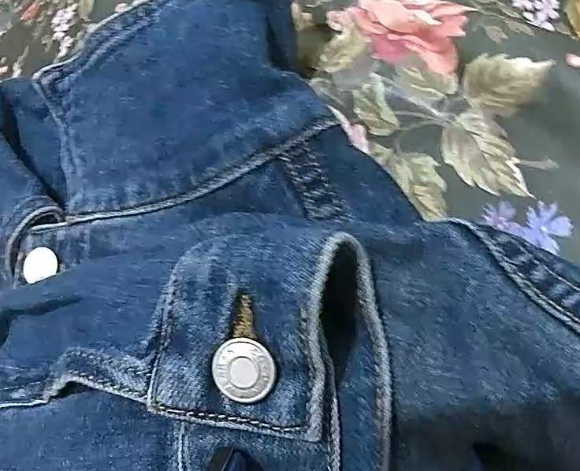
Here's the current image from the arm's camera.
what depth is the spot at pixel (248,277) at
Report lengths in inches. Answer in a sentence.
It's 4.7 inches away.
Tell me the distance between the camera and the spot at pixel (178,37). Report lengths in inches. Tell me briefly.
Somewhere near 6.1 inches.
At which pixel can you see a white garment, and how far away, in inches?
No white garment in view, so I can't say.
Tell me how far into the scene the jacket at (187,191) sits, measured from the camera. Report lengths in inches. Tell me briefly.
Close to 6.2 inches.
